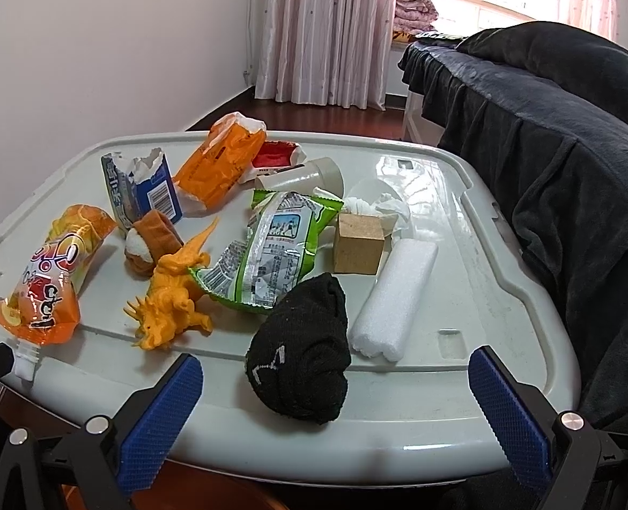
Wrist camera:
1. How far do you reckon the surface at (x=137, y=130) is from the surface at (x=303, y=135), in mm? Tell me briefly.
Approximately 819 mm.
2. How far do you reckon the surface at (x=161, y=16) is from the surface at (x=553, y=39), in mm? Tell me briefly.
Approximately 1201 mm.
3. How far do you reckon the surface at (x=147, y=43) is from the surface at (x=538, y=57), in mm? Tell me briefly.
Approximately 1151 mm.
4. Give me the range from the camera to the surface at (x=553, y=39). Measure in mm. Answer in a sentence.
That's 406 mm.
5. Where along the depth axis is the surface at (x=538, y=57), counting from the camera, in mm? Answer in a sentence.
Its depth is about 457 mm.
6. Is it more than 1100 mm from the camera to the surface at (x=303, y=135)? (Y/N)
N
